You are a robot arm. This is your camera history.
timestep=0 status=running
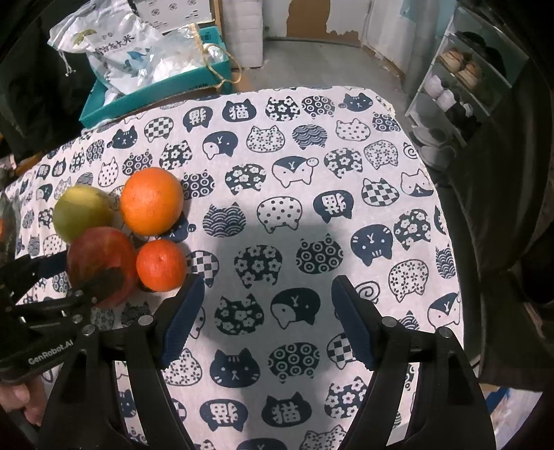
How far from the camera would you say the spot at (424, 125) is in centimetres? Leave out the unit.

73.9

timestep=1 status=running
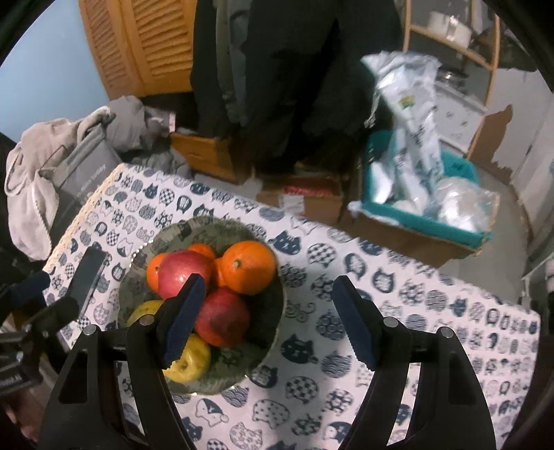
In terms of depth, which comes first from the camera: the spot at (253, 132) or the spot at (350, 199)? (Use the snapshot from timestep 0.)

spot at (350, 199)

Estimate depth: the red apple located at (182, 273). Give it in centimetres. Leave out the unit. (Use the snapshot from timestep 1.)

20.2

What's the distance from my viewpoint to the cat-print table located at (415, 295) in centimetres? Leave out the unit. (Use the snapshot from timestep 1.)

24.0

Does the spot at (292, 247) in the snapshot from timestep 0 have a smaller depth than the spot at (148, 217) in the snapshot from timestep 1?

yes

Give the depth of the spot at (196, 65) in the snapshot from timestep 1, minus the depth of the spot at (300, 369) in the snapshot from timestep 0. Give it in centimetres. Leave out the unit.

26.9

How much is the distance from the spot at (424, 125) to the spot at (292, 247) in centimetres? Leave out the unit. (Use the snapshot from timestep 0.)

103.7

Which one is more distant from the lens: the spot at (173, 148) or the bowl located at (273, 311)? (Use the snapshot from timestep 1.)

spot at (173, 148)

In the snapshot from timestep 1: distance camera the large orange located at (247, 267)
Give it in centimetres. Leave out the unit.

22.2

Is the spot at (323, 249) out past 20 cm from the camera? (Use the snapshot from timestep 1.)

yes

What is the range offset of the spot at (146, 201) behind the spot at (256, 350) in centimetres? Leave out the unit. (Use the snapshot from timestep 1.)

16.5

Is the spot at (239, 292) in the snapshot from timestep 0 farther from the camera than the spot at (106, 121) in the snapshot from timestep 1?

no

